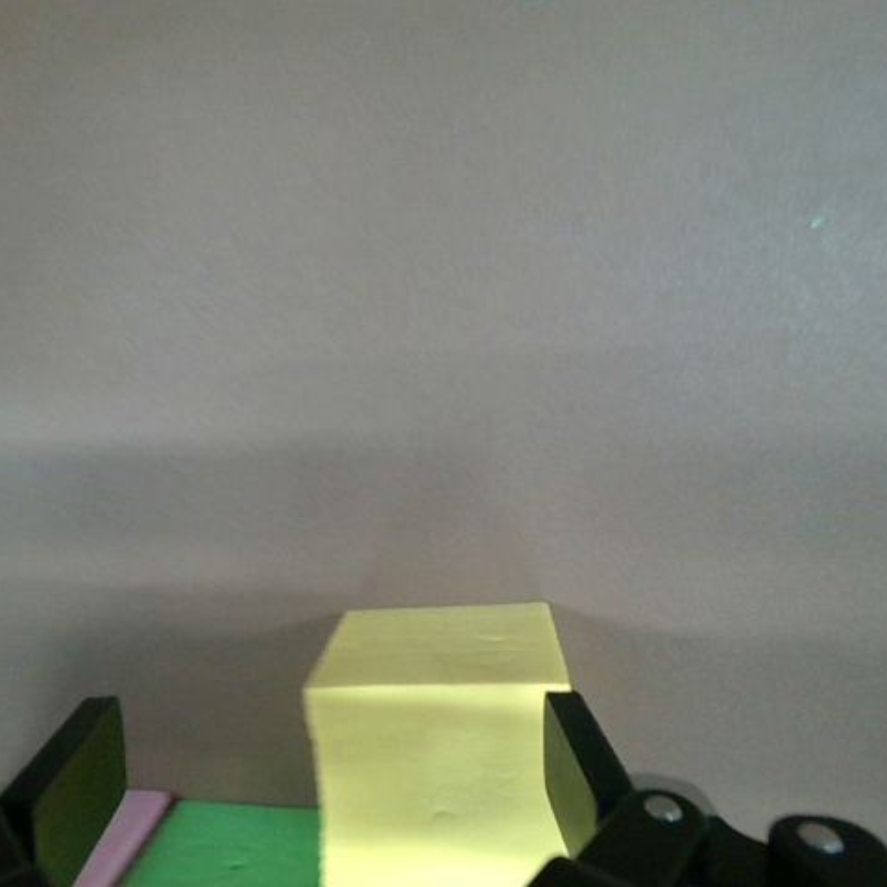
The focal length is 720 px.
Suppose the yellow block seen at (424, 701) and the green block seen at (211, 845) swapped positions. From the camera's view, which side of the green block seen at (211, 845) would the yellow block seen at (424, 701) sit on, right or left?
left

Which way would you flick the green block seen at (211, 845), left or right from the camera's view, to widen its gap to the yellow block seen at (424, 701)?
left

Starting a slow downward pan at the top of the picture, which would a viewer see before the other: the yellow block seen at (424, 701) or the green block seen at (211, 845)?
the yellow block

